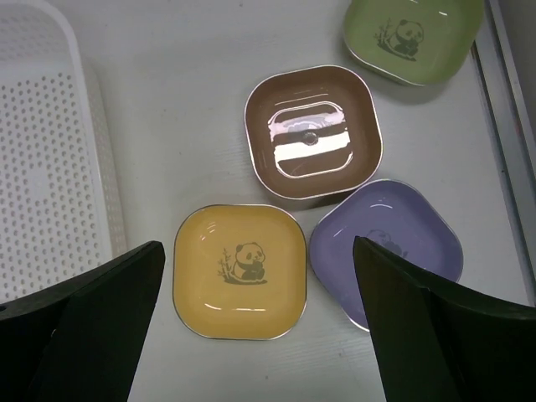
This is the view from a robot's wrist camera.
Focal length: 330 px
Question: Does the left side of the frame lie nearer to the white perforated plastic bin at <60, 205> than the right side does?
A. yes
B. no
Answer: A

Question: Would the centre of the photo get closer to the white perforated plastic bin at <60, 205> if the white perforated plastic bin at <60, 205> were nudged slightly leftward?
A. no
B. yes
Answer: A

